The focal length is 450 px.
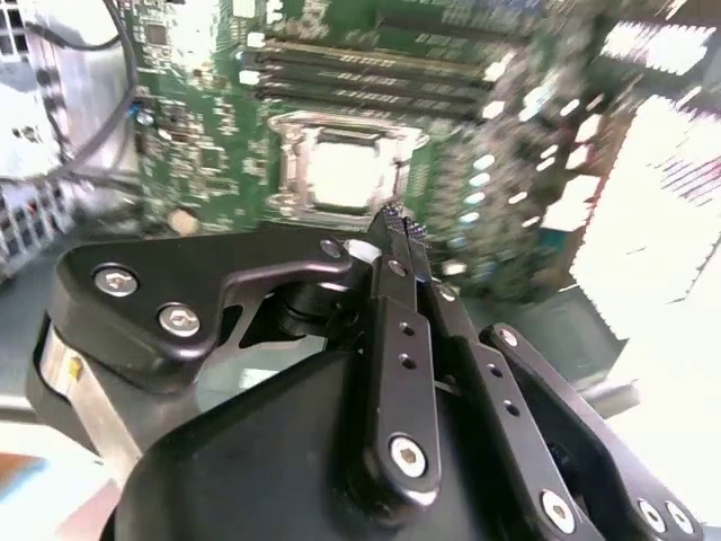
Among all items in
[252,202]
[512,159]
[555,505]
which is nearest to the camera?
[555,505]

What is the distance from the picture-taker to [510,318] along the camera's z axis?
0.33m

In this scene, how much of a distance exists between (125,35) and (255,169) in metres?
0.11

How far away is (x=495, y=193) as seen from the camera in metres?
0.32

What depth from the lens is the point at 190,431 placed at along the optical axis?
0.06 m

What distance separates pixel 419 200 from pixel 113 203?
23.4 cm

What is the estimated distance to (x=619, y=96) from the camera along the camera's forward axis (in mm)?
262

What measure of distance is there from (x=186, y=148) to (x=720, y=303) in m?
0.31

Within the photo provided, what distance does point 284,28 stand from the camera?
0.26 metres

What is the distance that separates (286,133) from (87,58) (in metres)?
0.14

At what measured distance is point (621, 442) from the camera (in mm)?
89

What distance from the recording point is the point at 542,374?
10.4 centimetres

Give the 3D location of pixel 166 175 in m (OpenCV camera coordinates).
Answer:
(-0.136, -0.066, 0.314)

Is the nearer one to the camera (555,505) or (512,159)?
(555,505)

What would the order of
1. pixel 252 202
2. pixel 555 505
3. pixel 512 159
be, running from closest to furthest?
pixel 555 505, pixel 512 159, pixel 252 202

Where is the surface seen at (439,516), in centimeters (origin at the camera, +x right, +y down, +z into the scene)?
(1.2, 3.6, 6.4)

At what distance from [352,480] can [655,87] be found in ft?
0.88

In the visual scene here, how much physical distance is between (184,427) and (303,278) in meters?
0.05

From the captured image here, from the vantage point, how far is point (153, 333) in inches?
2.66

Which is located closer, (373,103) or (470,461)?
(470,461)

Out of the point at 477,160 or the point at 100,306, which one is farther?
the point at 477,160

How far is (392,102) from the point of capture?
0.28 metres

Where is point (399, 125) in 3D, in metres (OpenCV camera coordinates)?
(0.027, -0.093, 0.291)
